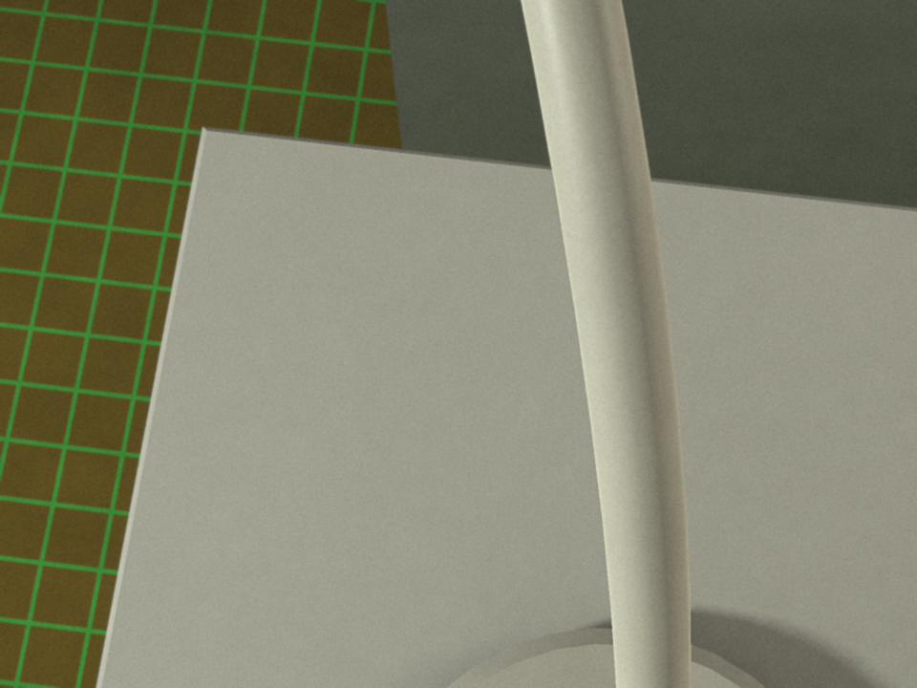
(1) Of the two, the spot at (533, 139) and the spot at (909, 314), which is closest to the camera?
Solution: spot at (909, 314)
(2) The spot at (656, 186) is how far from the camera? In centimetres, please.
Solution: 51.3
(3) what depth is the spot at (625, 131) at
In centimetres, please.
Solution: 19.8
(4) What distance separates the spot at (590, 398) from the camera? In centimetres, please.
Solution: 21.6
